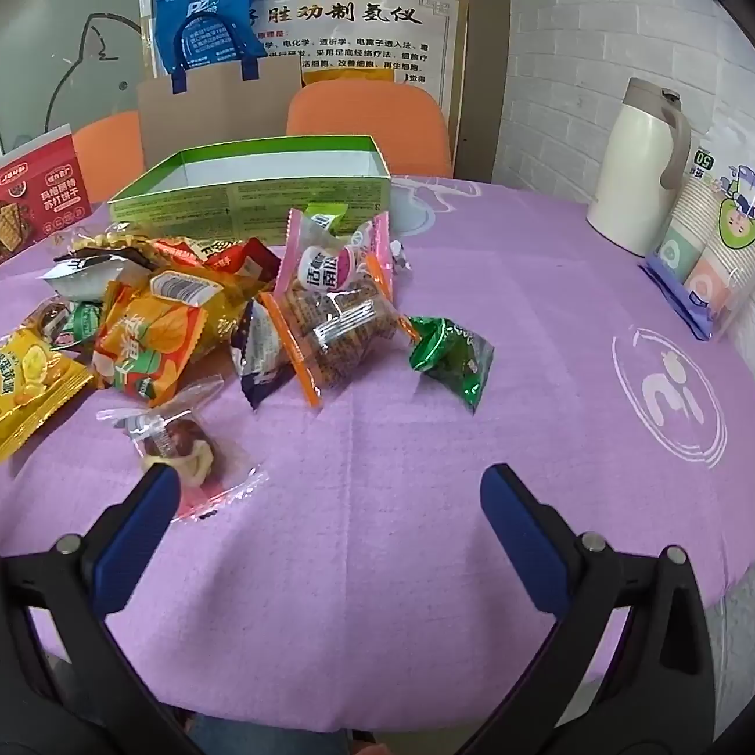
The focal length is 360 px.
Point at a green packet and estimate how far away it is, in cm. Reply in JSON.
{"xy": [452, 358], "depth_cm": 19.0}
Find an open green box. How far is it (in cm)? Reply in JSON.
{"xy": [251, 195], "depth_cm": 28.5}
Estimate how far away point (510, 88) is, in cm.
70.7
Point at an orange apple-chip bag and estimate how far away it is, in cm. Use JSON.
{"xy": [147, 343], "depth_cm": 18.5}
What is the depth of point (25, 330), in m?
0.208
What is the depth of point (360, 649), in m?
0.111
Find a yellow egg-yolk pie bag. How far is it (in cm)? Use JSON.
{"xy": [28, 384], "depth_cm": 17.6}
